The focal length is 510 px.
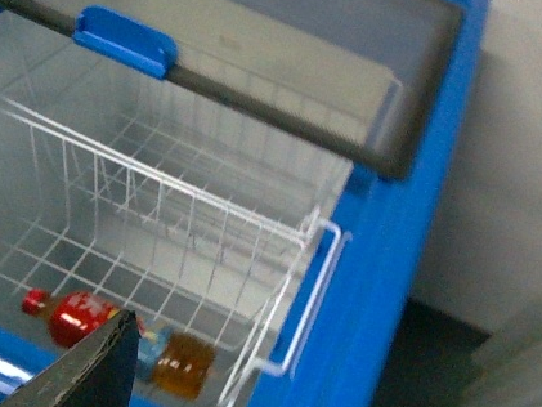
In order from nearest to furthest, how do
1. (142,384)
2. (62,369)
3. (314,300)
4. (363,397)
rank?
(62,369)
(363,397)
(314,300)
(142,384)

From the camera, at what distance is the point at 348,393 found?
11.79 inches

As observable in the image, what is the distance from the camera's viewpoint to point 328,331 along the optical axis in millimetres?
352

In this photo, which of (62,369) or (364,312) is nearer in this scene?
(62,369)

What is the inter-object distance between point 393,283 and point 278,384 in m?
0.103

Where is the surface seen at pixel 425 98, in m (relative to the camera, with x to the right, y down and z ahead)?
(0.150, -0.101, 0.490)

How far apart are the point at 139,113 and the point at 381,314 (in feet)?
2.073

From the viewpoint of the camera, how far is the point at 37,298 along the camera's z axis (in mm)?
588

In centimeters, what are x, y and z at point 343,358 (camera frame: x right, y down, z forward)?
(4.5, 9.7, 31.6)

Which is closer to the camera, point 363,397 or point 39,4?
point 363,397

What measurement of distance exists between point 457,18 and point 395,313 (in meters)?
0.424

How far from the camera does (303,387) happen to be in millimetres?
330

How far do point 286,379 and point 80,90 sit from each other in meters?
0.586

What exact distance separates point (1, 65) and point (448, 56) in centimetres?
51.5

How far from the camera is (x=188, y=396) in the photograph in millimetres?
508

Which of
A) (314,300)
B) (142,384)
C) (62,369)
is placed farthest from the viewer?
(142,384)

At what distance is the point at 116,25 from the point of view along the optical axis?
43.6 centimetres

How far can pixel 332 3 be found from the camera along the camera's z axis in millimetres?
578

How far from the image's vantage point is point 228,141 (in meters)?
0.811

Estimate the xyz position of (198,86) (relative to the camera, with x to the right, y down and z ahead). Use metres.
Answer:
(-0.059, -0.096, 0.431)

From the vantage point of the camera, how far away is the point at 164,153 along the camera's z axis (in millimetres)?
841

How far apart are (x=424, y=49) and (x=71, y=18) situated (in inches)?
13.86
